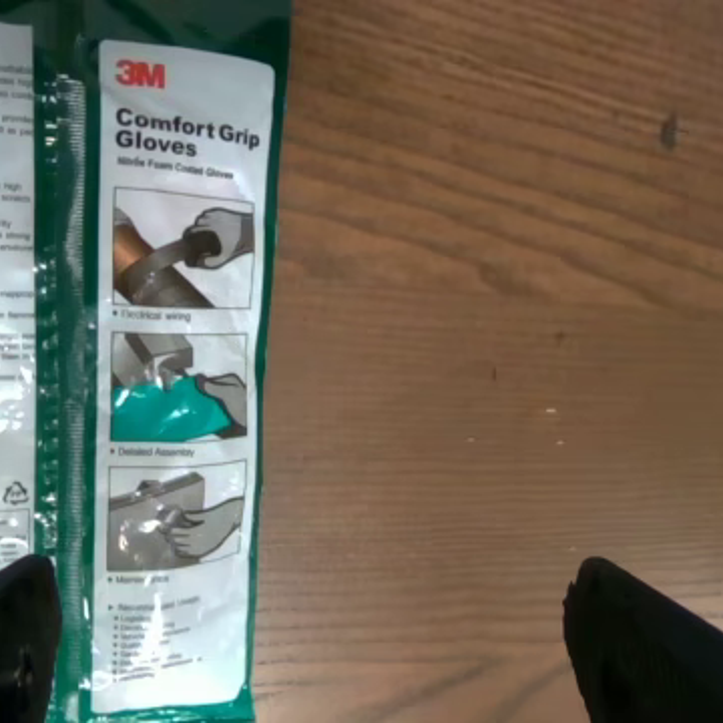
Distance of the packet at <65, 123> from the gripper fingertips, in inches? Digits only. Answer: 7
